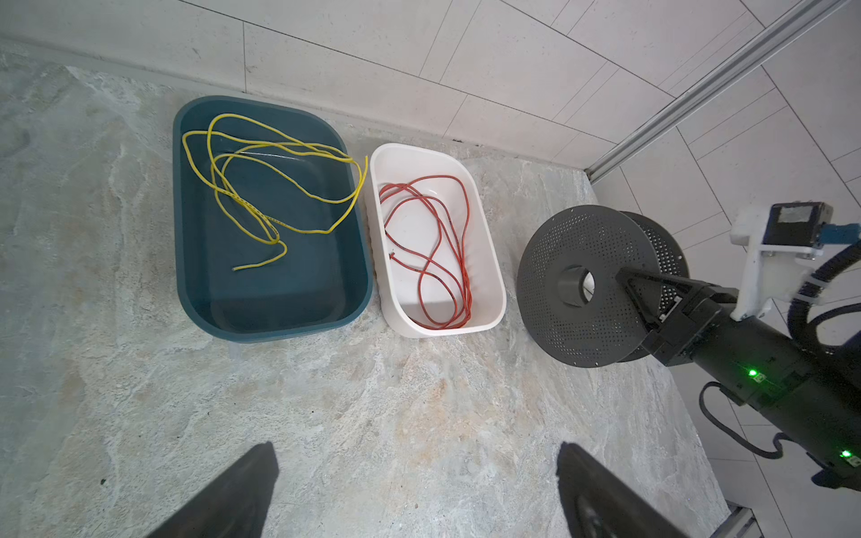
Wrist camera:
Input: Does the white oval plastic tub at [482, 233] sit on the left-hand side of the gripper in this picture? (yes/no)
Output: No
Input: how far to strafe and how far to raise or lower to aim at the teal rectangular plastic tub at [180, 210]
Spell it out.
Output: Eight inches left / one inch up
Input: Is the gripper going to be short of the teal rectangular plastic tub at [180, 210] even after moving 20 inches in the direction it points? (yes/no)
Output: No
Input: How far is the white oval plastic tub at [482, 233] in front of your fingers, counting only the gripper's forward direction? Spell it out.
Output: Fourteen inches
